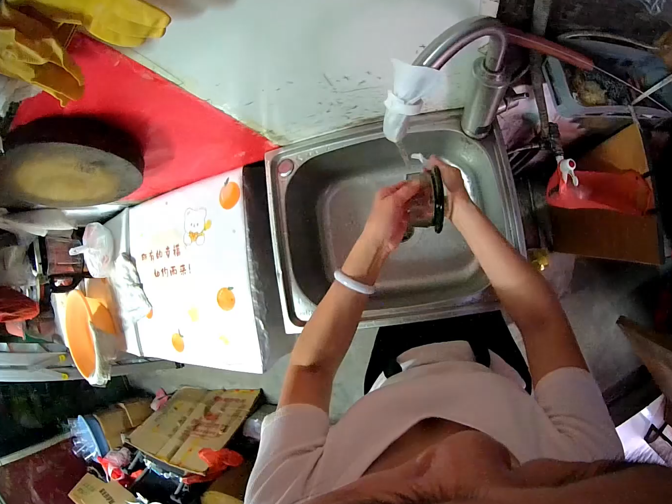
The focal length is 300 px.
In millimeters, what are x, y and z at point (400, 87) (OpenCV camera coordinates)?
(52, -140, 224)

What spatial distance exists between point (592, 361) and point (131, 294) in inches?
75.72

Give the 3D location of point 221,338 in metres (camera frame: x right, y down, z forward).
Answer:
(-0.287, 0.213, 0.691)

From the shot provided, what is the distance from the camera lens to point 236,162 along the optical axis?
0.65 m

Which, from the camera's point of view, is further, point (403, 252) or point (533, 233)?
point (533, 233)

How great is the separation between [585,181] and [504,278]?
0.55m

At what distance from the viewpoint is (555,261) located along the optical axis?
1.06 m

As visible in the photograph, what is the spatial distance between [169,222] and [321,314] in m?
0.58

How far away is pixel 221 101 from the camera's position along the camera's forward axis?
667 mm

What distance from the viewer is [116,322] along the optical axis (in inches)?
32.38

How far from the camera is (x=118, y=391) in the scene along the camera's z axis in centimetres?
164.9

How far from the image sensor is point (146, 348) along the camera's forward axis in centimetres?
78.4

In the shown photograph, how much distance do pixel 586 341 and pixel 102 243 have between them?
6.477ft

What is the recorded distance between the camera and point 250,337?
665mm

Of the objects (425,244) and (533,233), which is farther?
(533,233)

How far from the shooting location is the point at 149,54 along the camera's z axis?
2.089ft

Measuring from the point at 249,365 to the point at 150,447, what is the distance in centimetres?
113.5

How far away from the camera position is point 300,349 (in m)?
0.41

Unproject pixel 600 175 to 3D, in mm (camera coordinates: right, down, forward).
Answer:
(738, -218, 586)

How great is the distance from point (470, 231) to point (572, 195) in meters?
0.48
